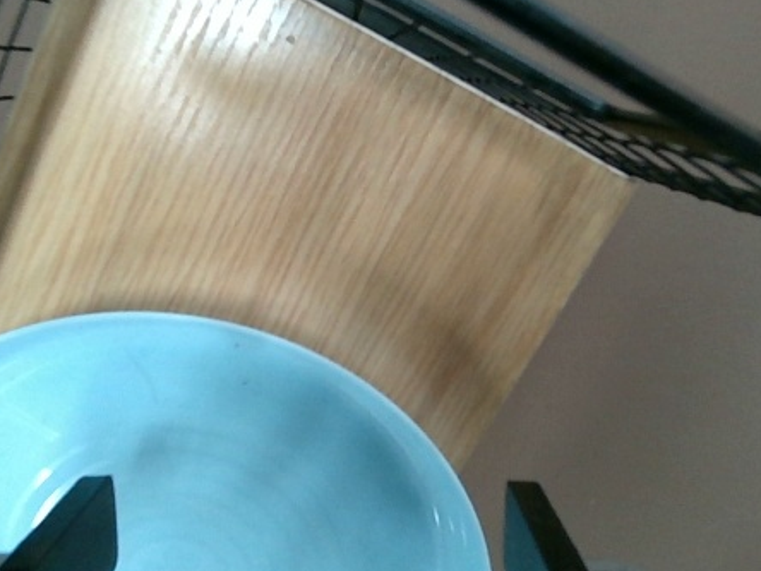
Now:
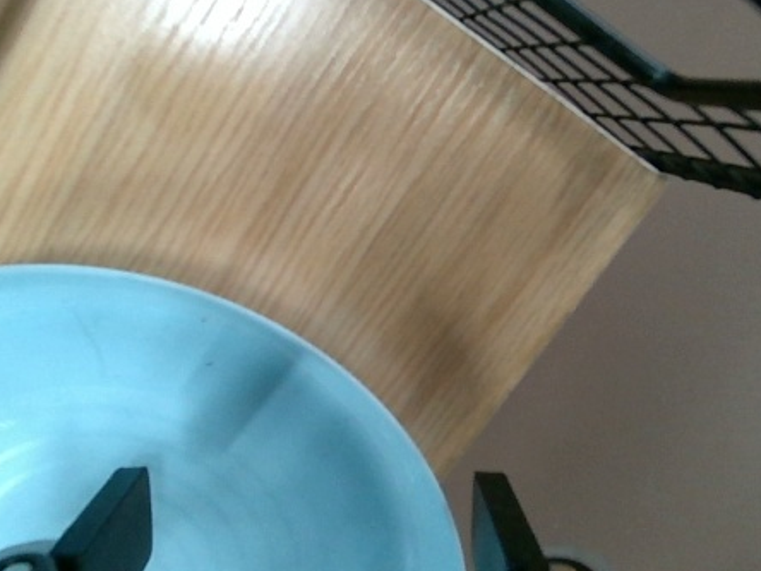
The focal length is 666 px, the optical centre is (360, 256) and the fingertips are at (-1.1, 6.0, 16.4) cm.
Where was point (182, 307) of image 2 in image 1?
[216, 336]
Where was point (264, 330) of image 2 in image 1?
[289, 351]
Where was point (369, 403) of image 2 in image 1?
[387, 405]
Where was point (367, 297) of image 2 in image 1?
[378, 311]
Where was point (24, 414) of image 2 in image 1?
[94, 438]
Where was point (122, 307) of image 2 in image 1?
[165, 341]
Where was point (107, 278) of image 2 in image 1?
[148, 319]
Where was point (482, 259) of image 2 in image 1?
[476, 269]
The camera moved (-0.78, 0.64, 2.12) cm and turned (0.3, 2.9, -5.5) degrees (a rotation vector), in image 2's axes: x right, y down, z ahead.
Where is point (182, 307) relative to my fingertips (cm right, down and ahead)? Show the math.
Match in image 1: (216, 336)
Lens distortion: small
With the camera's turn undone = (216, 336) rotated by (-0.3, -2.9, 5.5) degrees = (173, 325)
Disparity in y = 325 − 307 = 18 px
Pixels from centre = 325 − 256 = 69 px
Depth = (focal length × move down − pixels from centre × move ahead) ÷ disparity = (666 × 0.64 − 69 × 2.12) ÷ 18 = (426.24 − 146.28) ÷ 18 = 279.96 ÷ 18 = 15.6 cm
Right of the camera = (x − centre x) × depth ÷ focal length = (182 − 360) × 15.6 ÷ 666 = -4.2 cm
Down from the camera = (y − centre y) × depth ÷ focal length = (307 − 256) × 15.6 ÷ 666 = 1.2 cm
Offset = (right, down, depth) − fingertips = (-4.2, 1.2, 15.6) − (-1.1, 6.0, 16.4) = (-3.1, -4.8, -0.8) cm
If I closed now, would that point be between the fingertips? no
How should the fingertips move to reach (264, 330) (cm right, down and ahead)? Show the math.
Match in image 1: (289, 351)
Lens distortion: small
With the camera's turn undone = (289, 351) rotated by (-0.3, -2.9, 5.5) degrees = (246, 346)
Disparity in x = 246 − 264 = -18 px
Pixels from centre = 246 − 360 = -114 px
Depth = (focal length × move right − pixels from centre × move ahead) ÷ disparity = (666 × (-0.78) − (-114) × 2.12) ÷ (-18) = (-519.48 − (-241.68)) ÷ (-18) = -277.8 ÷ (-18) = 15.4 cm
Right of the camera = (x − centre x) × depth ÷ focal length = (264 − 360) × 15.4 ÷ 666 = -2.2 cm
Down from the camera = (y − centre y) × depth ÷ focal length = (330 − 256) × 15.4 ÷ 666 = 1.7 cm
Offset = (right, down, depth) − fingertips = (-2.2, 1.7, 15.4) − (-1.1, 6.0, 16.4) = (-1.1, -4.3, -1.0) cm
If I closed now, would that point be between the fingertips? no
